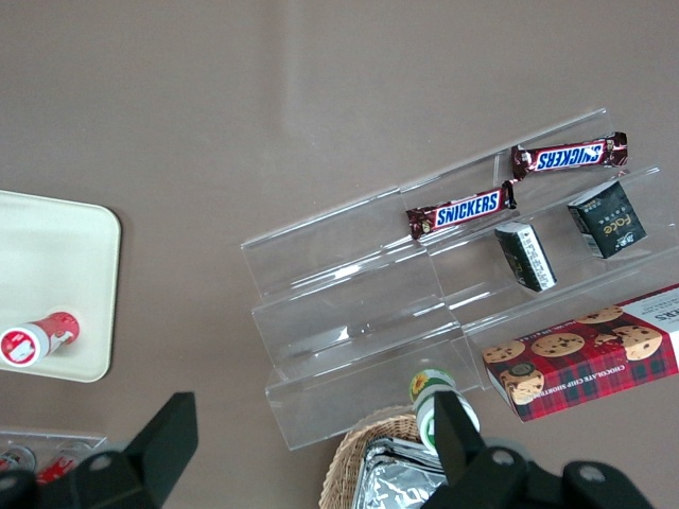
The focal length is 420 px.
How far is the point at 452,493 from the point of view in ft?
0.30

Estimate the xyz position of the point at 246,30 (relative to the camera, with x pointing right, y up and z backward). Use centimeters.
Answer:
(-12.9, 28.8, -55.0)

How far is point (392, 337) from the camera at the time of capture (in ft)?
1.74

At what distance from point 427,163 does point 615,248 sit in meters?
0.24

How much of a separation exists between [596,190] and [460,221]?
0.15m

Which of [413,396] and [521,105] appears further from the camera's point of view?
[521,105]

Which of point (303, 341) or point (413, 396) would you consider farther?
point (303, 341)

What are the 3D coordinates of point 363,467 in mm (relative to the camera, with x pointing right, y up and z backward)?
(22, -279, -547)

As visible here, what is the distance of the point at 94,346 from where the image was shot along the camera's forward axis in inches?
23.75

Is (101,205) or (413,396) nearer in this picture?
(413,396)

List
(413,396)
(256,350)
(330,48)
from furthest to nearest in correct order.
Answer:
(256,350) → (330,48) → (413,396)

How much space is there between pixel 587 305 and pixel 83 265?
66.7 cm

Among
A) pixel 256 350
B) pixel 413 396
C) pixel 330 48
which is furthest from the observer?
pixel 256 350

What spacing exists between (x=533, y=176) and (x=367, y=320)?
0.29 metres

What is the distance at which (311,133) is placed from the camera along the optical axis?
56.6 cm

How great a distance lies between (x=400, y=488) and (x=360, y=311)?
0.23 meters

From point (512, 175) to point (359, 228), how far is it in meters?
0.21

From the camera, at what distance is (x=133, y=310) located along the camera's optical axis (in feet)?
1.96

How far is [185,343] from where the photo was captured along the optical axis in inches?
23.82

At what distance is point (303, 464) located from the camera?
0.63m

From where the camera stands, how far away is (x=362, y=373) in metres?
0.52

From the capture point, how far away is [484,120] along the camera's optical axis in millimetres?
564

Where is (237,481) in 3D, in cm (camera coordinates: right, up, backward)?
(-16.2, -34.3, -63.0)
